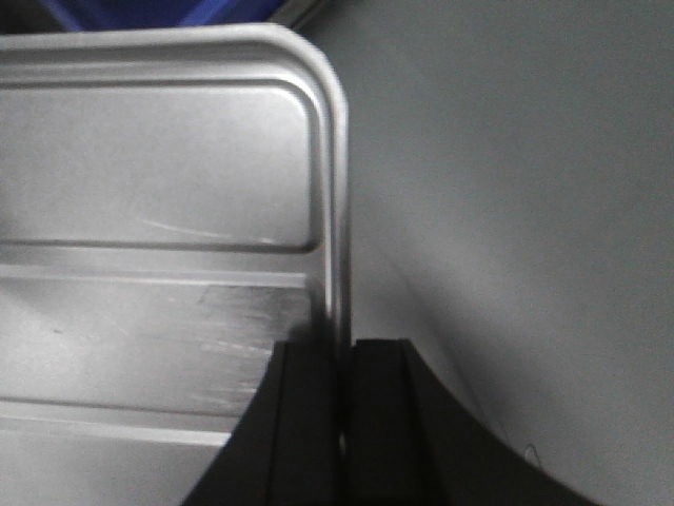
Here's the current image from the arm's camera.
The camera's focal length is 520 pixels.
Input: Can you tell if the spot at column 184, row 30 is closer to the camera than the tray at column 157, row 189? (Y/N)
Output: Y
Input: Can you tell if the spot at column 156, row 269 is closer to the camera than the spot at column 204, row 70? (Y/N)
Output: N
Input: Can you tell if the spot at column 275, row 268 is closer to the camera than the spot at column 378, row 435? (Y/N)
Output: N
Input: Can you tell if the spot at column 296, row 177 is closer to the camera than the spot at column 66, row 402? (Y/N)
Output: Y
